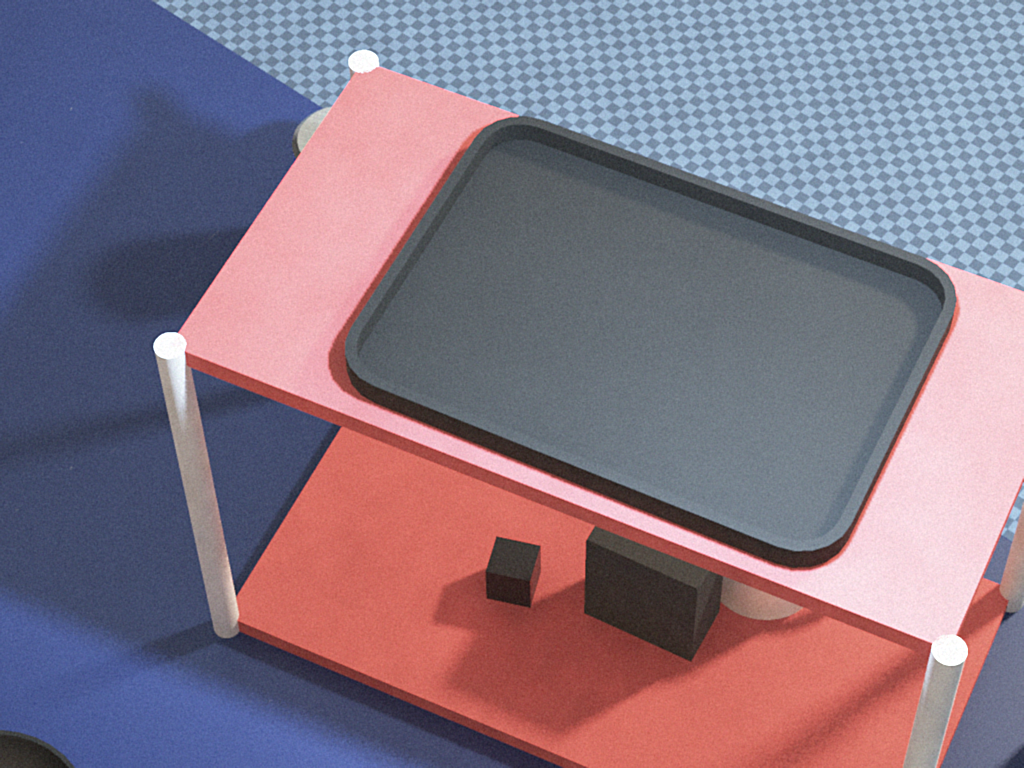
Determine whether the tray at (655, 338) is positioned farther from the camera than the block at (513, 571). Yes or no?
no
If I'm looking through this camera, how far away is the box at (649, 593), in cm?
Its depth is about 157cm.
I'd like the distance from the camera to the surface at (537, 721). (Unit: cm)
Depth: 159cm.
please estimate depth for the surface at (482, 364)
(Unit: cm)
The surface at (482, 364) sits about 138cm away.
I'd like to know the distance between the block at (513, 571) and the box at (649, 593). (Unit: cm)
Roughly 9cm.
